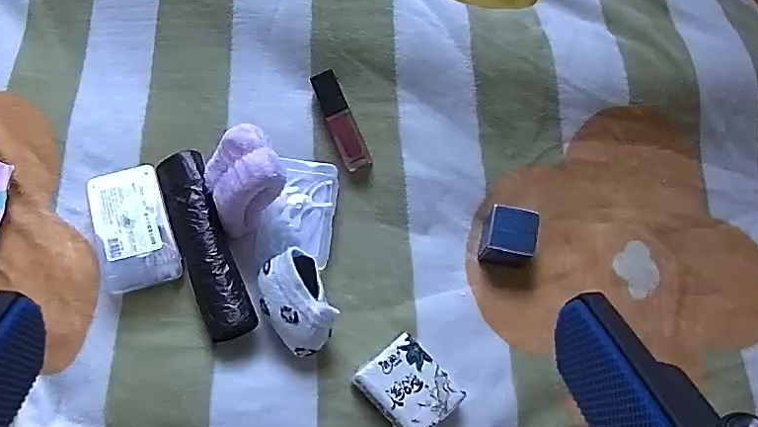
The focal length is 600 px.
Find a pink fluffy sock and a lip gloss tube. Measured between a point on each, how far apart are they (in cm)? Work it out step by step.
Pink fluffy sock: at (241, 174), depth ≈ 41.0 cm
Lip gloss tube: at (341, 122), depth ≈ 48.1 cm
Gap across the image ≈ 8.2 cm
Depth gap = 48.1 - 41.0 = 7.1 cm
Total distance = √(gap across the image² + depth gap²) = √(8.2² + 7.1²) = 10.8 cm
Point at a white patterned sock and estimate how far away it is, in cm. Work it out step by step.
Location: (297, 293)
Opposite edges: (273, 257), (319, 351)
Size in the image = √((319 - 273)² + (351 - 257)²) = 105 px
Physical size ≈ 7.1 cm
Distance = focal length × physical size / size in the image = 600 × 7.1 / 105 = 40.6 cm
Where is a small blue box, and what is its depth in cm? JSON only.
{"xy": [507, 235], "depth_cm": 42.4}
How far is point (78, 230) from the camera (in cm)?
45.2
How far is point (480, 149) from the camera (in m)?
0.484
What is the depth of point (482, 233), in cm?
45.2
